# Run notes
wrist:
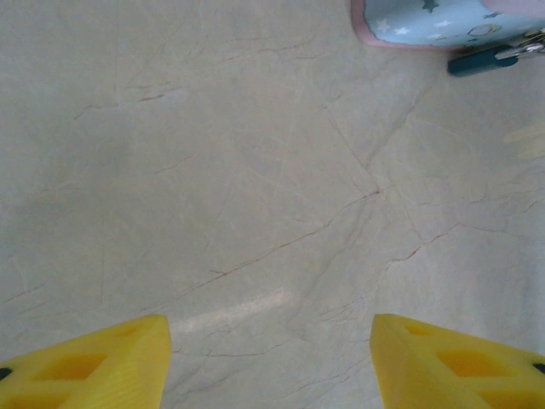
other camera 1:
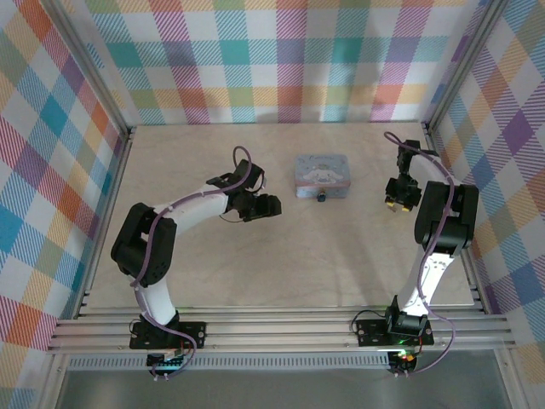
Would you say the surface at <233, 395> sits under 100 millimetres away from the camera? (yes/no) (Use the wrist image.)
No
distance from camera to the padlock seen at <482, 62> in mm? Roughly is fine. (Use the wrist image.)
180 millimetres
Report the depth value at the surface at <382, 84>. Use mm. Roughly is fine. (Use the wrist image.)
176 millimetres
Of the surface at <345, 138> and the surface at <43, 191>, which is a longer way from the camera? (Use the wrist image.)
The surface at <345, 138>
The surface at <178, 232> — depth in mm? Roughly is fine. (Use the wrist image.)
139 millimetres
